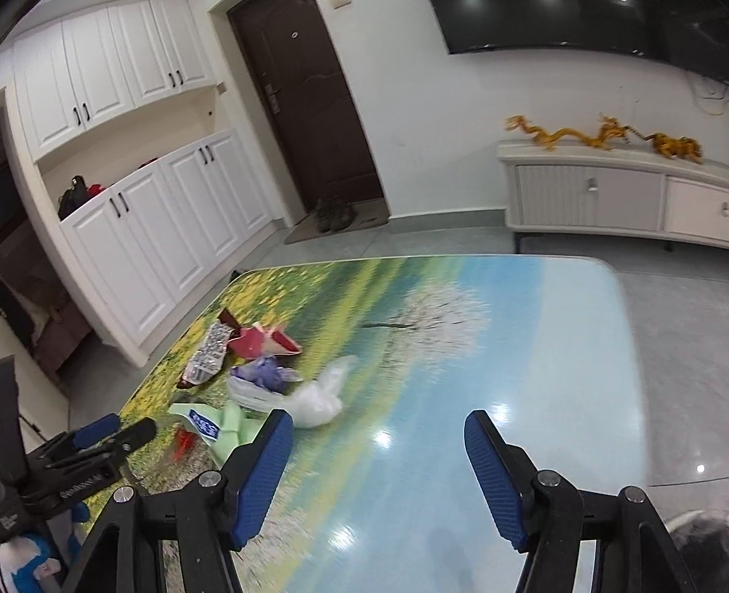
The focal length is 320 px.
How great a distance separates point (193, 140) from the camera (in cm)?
195.9

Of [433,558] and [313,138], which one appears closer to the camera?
[433,558]

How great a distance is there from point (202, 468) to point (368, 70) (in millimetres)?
1488

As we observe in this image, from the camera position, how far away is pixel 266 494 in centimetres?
8.0

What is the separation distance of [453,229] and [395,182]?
0.364m

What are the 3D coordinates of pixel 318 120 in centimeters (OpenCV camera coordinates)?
(-32.9, -125.7, 200.2)

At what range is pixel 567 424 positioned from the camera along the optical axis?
0.536 ft

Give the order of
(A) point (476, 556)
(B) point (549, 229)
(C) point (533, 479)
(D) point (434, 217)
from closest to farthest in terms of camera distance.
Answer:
(C) point (533, 479) < (A) point (476, 556) < (B) point (549, 229) < (D) point (434, 217)

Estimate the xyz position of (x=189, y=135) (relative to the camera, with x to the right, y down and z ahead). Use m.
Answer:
(-1.312, -1.250, 1.917)

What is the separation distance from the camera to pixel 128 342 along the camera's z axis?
1372 mm

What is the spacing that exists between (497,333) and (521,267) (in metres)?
0.104

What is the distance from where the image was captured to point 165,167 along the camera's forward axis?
61.02 inches

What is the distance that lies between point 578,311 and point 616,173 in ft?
3.094

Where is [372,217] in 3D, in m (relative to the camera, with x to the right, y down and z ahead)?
(0.048, -0.486, 1.927)

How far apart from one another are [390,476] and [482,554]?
0.080m

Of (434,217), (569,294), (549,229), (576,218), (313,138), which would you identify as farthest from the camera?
(313,138)

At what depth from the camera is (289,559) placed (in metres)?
0.146

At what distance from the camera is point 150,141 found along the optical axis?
5.366 ft

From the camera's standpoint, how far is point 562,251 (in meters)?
1.071

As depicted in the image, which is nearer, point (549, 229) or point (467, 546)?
point (467, 546)

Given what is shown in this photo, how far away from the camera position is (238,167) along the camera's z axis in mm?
2068

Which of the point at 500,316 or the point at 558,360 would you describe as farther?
the point at 500,316

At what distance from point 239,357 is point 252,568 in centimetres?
23.9
